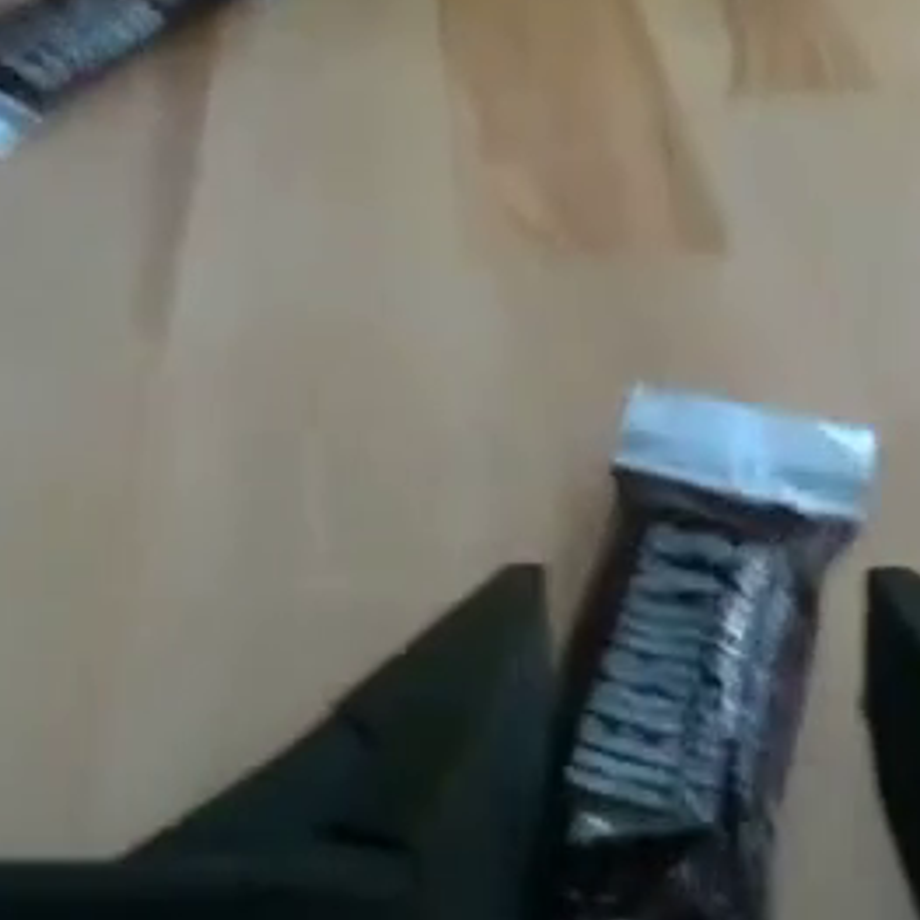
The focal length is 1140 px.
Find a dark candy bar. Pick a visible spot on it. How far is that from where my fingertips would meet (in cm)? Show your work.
Where the fingertips would meet: pixel (733, 633), depth: about 10.9 cm
Dark candy bar: pixel (676, 715), depth: about 11.4 cm
Ahead = object depth - fingertip depth = 11.4 - 10.9 = 0.5 cm
Right of the fingertips: about -0.5 cm
Down from the fingertips: about 0.9 cm
Total distance = sqrt(ahead^2 + right^2 + down^2) = sqrt(0.5^2 + (-0.5)^2 + 0.9^2) = 1.1 cm
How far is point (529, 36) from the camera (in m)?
0.243
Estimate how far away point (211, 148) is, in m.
0.207
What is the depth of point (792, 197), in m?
0.204
